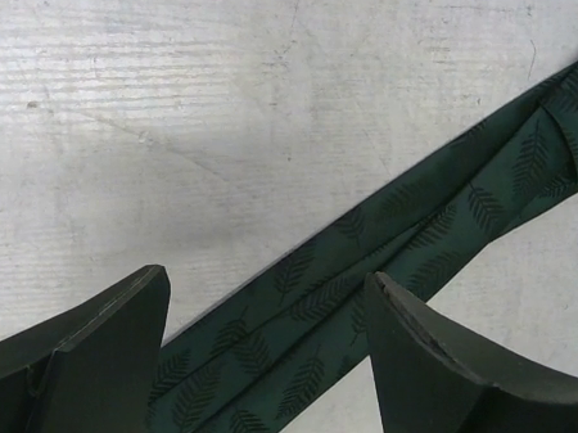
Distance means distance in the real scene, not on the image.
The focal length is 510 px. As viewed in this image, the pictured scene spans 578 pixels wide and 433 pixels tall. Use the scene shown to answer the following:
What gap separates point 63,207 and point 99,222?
0.016 meters

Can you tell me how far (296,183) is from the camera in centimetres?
24.5

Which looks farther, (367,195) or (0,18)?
(367,195)

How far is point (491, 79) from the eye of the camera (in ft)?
0.868

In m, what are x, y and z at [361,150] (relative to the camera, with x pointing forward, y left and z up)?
(0.252, -0.036, 0.032)

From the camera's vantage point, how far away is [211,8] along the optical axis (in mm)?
221

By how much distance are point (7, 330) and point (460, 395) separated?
21.3 cm

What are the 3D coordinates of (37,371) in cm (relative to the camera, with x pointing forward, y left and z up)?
(7.4, 3.8, -2.3)

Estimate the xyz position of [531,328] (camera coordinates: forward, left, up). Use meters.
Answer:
(0.301, -0.144, -0.067)

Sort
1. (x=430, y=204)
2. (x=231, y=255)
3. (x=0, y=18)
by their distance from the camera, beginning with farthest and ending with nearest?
(x=430, y=204) > (x=231, y=255) > (x=0, y=18)

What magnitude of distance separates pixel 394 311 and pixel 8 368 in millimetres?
75

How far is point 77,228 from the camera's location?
0.221m

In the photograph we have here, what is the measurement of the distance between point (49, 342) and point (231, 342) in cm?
16.6

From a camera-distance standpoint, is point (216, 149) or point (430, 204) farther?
point (430, 204)

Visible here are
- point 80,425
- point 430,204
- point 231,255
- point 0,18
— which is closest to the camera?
point 80,425

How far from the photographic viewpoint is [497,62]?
0.866 feet

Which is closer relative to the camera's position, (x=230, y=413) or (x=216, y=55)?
(x=216, y=55)

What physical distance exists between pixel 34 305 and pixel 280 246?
0.116m

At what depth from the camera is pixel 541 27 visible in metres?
0.267

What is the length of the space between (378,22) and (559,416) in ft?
0.746

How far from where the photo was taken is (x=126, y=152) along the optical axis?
0.727ft

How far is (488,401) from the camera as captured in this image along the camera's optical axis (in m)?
0.061

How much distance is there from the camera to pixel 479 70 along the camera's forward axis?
10.30 inches
